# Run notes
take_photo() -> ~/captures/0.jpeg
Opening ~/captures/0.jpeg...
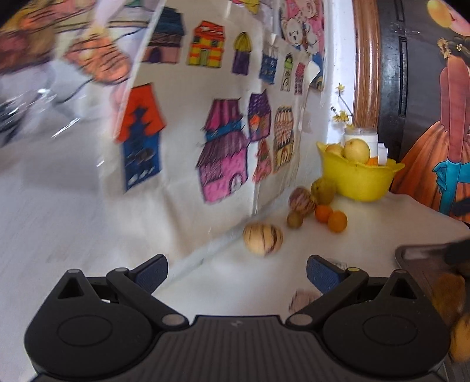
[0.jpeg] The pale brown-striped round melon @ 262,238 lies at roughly 25.4 centimeters from the camera.
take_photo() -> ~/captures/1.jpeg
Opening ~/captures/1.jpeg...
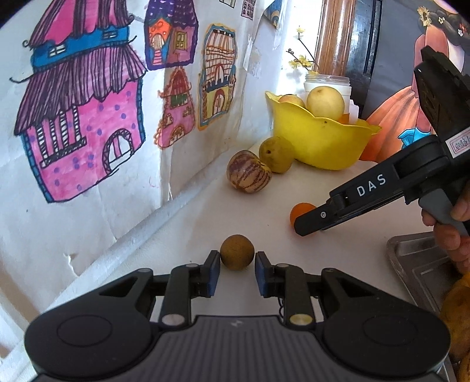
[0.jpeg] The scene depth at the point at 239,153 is 25.0 centimeters.
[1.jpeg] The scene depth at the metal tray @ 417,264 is 18.7 centimeters.
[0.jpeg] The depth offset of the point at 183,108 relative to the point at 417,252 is -8.5 centimeters.
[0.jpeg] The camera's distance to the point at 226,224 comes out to 25.6 centimeters.
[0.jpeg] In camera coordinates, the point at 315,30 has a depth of 33.8 centimeters.
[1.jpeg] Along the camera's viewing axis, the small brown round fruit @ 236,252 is 14.7 centimeters out.
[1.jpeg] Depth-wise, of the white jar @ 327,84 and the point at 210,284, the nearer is the point at 210,284.
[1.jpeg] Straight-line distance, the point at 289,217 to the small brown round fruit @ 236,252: 10.5 centimeters.
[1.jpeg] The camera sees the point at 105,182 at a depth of 10.7 centimeters.
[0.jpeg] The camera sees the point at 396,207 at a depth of 41.6 centimeters.
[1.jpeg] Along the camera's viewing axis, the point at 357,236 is 22.3 centimeters out.
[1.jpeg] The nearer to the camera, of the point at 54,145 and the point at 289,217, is the point at 54,145.
